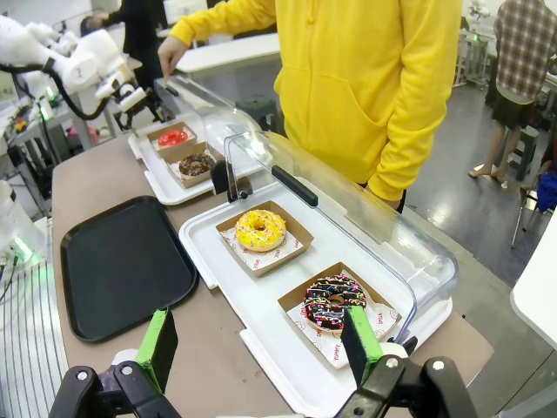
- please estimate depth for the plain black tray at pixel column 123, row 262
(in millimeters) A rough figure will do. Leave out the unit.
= 585
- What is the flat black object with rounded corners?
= An empty serving tray
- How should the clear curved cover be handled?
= Lift it gently by its handle
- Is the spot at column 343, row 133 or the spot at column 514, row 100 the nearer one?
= spot at column 343, row 133
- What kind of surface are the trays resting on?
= A brownish tabletop
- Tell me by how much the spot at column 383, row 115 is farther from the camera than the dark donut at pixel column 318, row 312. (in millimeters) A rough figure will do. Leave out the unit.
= 140
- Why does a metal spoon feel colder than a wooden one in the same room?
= Metal conducts heat away from your hand faster than wood does.
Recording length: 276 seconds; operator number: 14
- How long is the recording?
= The recording is 276 seconds long.
